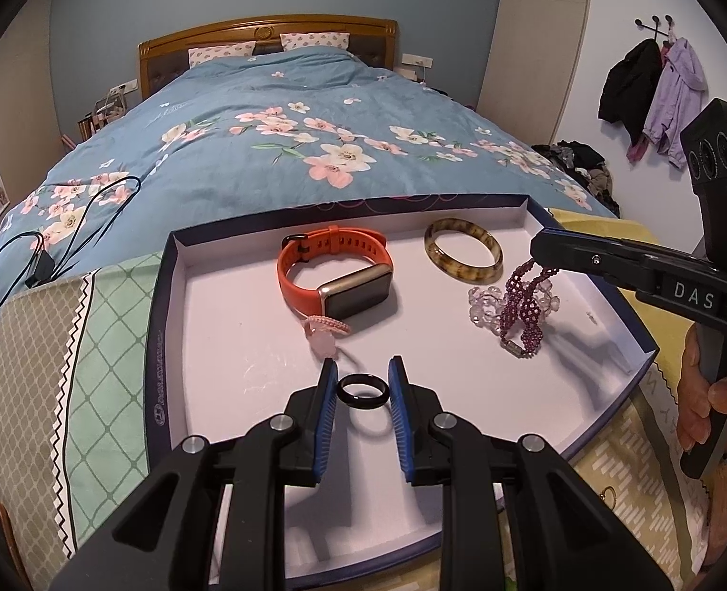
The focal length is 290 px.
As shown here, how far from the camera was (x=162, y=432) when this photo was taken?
0.287ft

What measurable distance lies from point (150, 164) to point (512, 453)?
70.5 cm

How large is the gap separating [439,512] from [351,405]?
0.07 meters

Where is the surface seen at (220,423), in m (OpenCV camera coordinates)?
(-0.066, 0.060, 0.116)

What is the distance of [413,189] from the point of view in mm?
415

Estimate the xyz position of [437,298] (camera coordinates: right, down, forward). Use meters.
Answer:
(0.046, 0.002, 0.180)

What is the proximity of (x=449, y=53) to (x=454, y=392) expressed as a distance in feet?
8.50

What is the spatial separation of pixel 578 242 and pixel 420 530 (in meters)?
0.15

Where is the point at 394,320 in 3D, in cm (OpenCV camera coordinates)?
(1.8, 1.4, 16.6)

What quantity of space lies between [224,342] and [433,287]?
0.13 metres

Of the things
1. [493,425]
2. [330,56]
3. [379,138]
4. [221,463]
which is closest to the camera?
[221,463]

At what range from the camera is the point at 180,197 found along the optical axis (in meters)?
0.32

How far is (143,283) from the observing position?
0.16 meters

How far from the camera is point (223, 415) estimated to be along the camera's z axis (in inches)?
4.68

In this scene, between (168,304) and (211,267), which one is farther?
(211,267)

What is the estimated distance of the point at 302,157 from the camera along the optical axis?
40.2 cm

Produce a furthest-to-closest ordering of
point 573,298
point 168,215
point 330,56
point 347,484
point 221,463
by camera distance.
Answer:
1. point 330,56
2. point 168,215
3. point 573,298
4. point 347,484
5. point 221,463

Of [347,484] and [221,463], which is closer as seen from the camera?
[221,463]

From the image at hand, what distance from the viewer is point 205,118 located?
21.07 inches

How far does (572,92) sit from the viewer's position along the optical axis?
3.821 ft

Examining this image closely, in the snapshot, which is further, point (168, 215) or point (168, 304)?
point (168, 215)

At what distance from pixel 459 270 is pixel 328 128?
0.57m

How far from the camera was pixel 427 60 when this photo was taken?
5.634ft
